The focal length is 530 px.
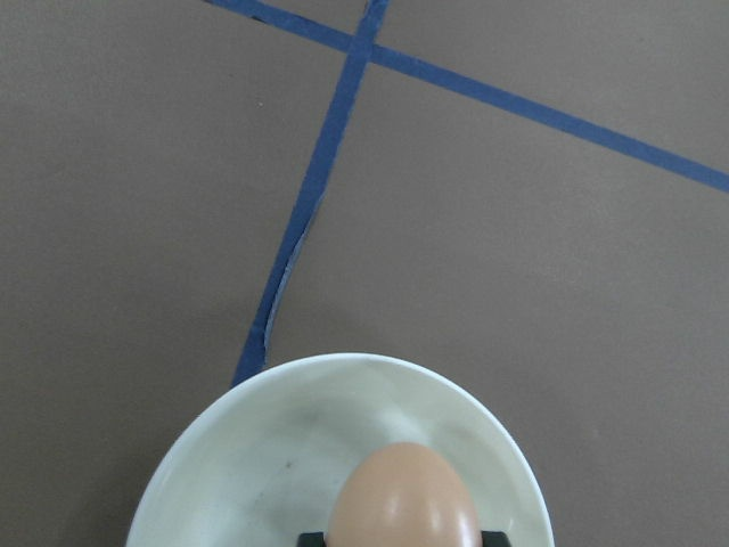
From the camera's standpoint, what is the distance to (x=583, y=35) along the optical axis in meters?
0.27

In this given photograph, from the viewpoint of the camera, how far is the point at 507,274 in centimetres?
22.9

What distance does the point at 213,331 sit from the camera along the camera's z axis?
0.662 feet

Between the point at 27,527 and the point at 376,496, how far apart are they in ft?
0.39

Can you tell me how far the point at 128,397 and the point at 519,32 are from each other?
24.2cm

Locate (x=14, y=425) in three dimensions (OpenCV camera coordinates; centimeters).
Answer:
(-12.1, 5.2, 18.2)

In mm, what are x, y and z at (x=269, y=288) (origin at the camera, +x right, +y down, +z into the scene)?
(-38, 5, 209)

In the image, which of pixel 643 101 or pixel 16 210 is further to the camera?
pixel 643 101

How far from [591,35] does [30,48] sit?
261mm

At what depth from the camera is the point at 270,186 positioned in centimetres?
22.0

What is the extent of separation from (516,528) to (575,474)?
0.04 meters

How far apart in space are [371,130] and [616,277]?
128 mm

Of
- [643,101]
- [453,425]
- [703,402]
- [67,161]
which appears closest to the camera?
[453,425]

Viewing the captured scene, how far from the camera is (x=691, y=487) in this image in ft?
0.72

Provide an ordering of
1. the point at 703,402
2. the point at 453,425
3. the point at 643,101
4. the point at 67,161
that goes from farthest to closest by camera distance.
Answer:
the point at 643,101 → the point at 703,402 → the point at 67,161 → the point at 453,425

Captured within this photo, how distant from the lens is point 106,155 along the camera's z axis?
212mm

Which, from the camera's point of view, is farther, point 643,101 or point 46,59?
point 643,101

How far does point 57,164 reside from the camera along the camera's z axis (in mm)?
207

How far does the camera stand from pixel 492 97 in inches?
9.84

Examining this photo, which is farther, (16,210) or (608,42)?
(608,42)

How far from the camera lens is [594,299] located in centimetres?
23.3

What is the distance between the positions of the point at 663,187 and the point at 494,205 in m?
0.09

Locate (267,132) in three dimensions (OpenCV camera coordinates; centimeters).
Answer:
(-4.2, -6.1, 22.6)
